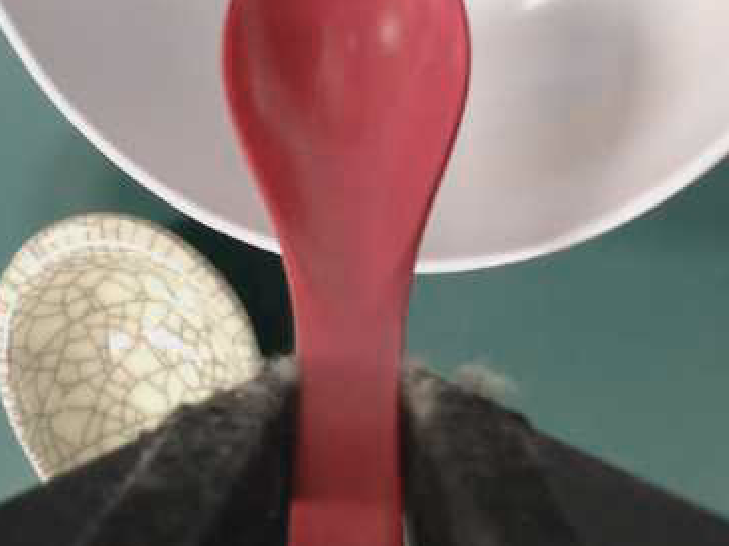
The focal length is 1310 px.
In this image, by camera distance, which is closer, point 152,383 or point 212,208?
point 212,208

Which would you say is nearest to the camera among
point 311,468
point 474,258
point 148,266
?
point 311,468

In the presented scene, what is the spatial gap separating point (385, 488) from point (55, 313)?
0.141m

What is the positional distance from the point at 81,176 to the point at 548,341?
0.110 metres

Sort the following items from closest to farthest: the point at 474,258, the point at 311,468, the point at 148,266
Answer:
1. the point at 311,468
2. the point at 474,258
3. the point at 148,266

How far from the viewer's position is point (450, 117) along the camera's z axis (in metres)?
0.171

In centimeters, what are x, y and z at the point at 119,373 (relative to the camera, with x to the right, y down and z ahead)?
(-5.4, 2.2, 28.7)

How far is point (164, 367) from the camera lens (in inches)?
11.18

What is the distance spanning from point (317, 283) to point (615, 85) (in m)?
0.082

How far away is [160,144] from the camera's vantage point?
21.9 centimetres

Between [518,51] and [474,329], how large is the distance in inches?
2.66

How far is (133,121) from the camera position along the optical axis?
0.219 meters

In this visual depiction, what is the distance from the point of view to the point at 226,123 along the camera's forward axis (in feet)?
0.748

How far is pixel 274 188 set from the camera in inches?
6.67

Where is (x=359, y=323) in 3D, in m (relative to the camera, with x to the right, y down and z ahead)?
(-0.001, 0.006, 0.161)

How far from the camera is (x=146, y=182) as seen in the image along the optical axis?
0.708 ft

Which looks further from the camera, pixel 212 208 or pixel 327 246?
pixel 212 208

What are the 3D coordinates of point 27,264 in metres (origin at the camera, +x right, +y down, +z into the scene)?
(-0.069, -0.002, 0.268)

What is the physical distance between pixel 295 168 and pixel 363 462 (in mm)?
40

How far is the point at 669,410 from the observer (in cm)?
27.4

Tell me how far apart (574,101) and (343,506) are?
0.100 m

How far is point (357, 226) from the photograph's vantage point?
16.6 cm
